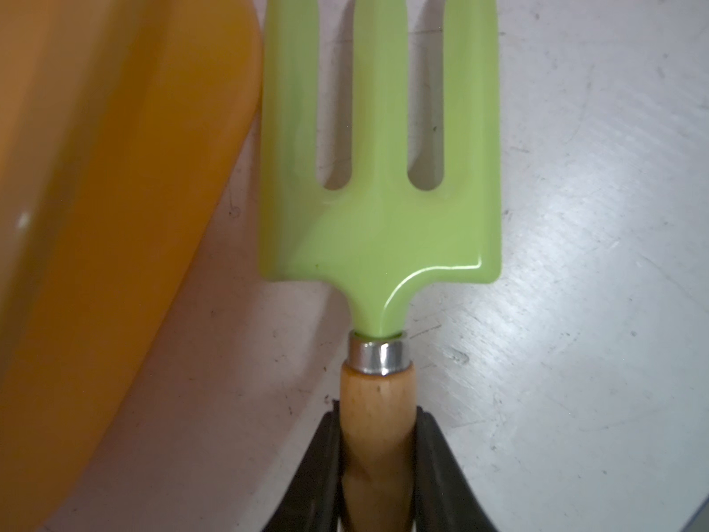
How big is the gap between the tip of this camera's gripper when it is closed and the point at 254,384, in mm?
54

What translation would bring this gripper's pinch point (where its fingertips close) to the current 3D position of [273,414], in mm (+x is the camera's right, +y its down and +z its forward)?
(-39, 7, 28)

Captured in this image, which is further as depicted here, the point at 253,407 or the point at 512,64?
the point at 253,407

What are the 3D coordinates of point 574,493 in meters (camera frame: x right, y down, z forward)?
(0.083, 0.080, 0.107)

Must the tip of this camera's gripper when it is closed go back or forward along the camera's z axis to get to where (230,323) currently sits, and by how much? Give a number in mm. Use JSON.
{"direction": "forward", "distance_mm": 27}

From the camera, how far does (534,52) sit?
0.096 m

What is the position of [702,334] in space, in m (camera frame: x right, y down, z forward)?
(0.121, 0.022, 0.096)

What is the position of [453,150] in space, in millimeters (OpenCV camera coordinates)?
(30, -33, 88)

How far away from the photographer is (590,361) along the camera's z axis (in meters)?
0.102

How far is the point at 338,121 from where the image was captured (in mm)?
108

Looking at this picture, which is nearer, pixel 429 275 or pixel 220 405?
pixel 429 275

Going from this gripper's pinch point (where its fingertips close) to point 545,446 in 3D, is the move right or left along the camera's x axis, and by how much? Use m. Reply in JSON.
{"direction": "right", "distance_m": 0.065}

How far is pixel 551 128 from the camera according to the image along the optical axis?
9.7cm

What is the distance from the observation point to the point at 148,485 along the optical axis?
5.34 inches

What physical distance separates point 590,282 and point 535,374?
3.7 cm

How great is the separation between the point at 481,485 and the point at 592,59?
14.9 cm

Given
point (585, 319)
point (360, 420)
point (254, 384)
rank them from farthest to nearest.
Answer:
point (254, 384), point (585, 319), point (360, 420)

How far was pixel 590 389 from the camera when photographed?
0.103 meters

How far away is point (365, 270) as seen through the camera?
3.34 inches

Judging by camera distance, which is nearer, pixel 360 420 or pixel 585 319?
pixel 360 420

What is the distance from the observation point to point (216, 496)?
13.1cm

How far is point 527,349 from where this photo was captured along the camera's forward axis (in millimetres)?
105

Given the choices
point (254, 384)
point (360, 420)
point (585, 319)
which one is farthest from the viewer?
point (254, 384)

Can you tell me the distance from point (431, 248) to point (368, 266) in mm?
19

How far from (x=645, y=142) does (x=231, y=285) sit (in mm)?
156

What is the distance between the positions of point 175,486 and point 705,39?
0.821 feet

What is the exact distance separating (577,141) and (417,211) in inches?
2.54
